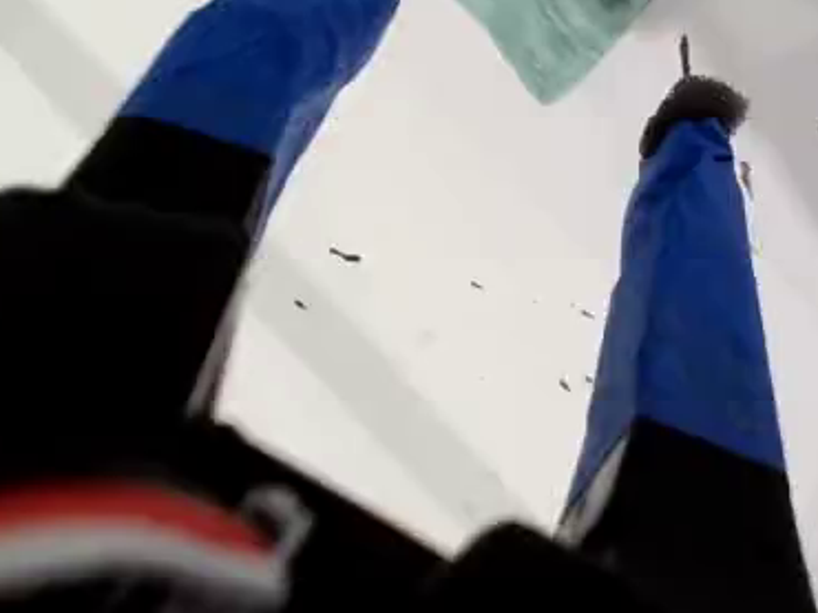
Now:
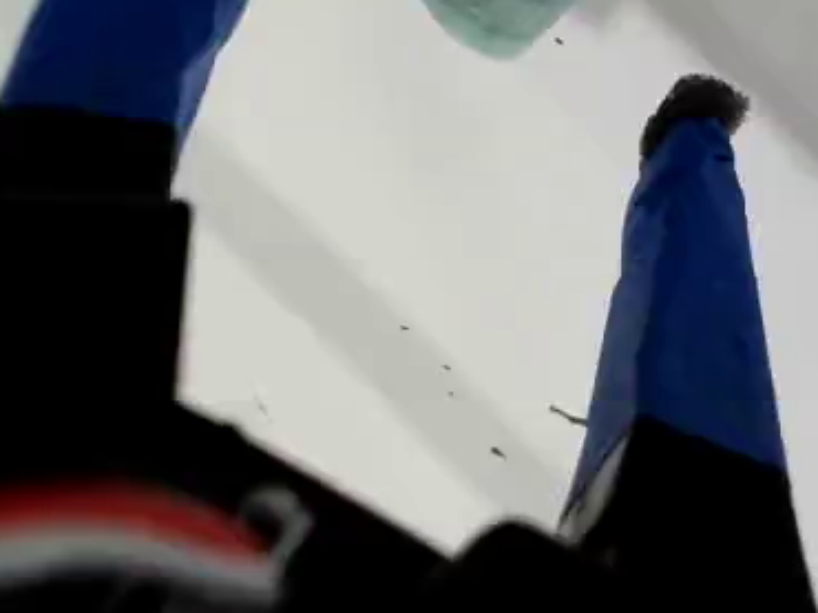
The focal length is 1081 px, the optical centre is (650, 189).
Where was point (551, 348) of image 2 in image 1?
[312, 176]
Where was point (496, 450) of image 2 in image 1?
[291, 301]
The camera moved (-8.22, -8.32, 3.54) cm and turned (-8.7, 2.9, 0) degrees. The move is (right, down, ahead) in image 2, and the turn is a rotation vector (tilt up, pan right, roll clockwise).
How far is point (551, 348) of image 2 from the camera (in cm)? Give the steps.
Same point in image 1: (312, 176)
Lens distortion: small
Without the rotation = (312, 176) rotated by (8.7, -2.9, 0) degrees = (246, 9)
Disparity in y = 9 - 348 = -339 px
Pixels from centre = 9 - 189 = -180 px
Depth = (focal length × move down - pixels from centre × move ahead) / disparity = (1081 × (-8.32) - (-180) × 3.54) / (-339) = (-8993.92 - (-637.2)) / (-339) = -8356.72 / (-339) = 24.7 cm
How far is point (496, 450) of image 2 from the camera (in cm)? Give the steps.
Same point in image 1: (291, 301)
Lens distortion: small
Without the rotation = (291, 301) rotated by (8.7, -2.9, 0) degrees = (231, 137)
Disparity in y = 137 - 450 = -313 px
Pixels from centre = 137 - 189 = -52 px
Depth = (focal length × move down - pixels from centre × move ahead) / disparity = (1081 × (-8.32) - (-52) × 3.54) / (-313) = (-8993.92 - (-184.08)) / (-313) = -8809.84 / (-313) = 28.1 cm
